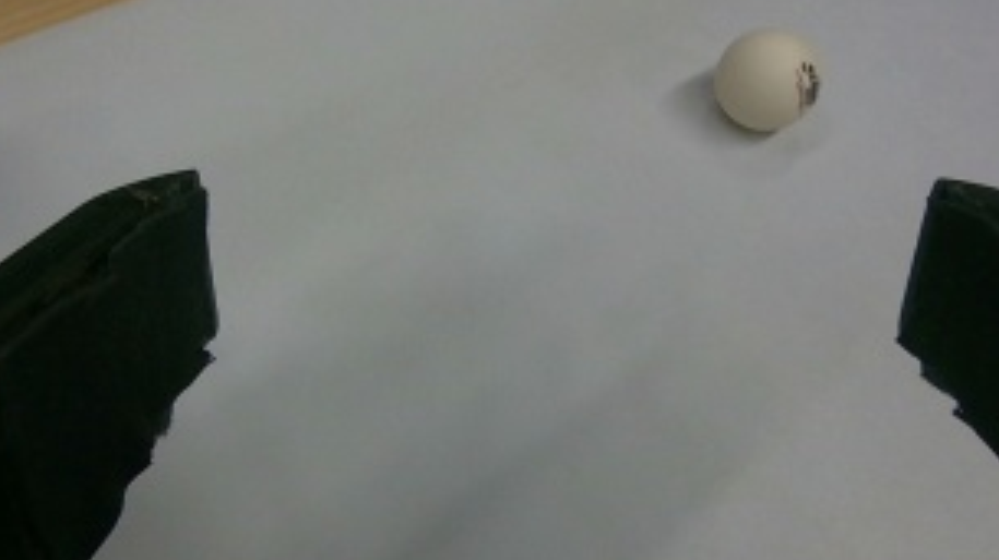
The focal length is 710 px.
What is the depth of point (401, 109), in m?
0.289
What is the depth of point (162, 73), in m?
0.294
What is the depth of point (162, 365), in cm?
7.4
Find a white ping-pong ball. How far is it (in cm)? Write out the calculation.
Position in the image: (768, 70)
Opposite edges: (729, 117), (803, 42)
Span in the image = √((803 − 729)² + (117 − 42)²) = 105 px
Actual span ≈ 3.8 cm
Depth = focal length × actual span ÷ span in the image = 710 × 3.8 ÷ 105 = 25.7 cm
